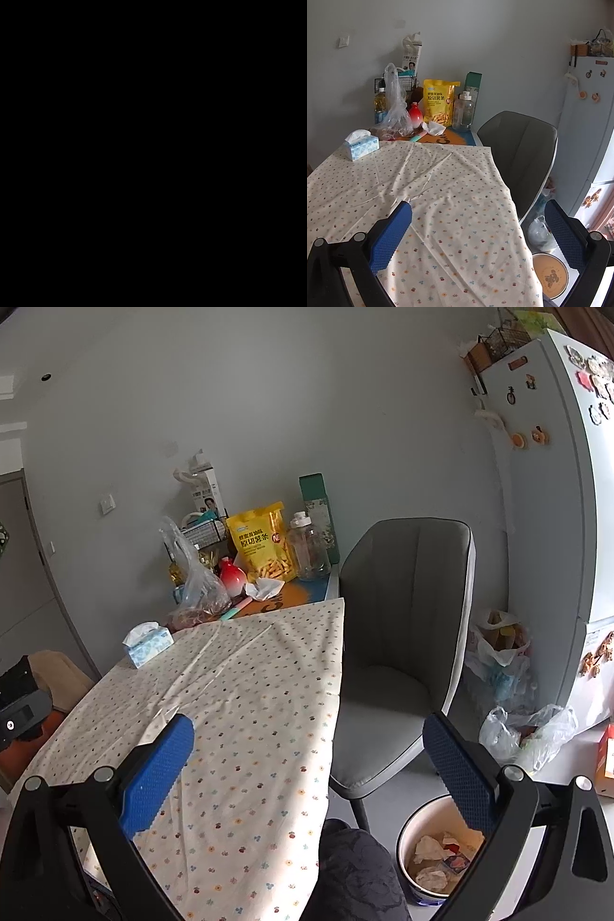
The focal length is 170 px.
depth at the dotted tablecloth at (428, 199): 43.1 cm
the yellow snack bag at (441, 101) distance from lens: 92.0 cm
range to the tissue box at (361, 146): 56.5 cm
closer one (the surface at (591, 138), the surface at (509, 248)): the surface at (509, 248)
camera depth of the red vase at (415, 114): 88.1 cm
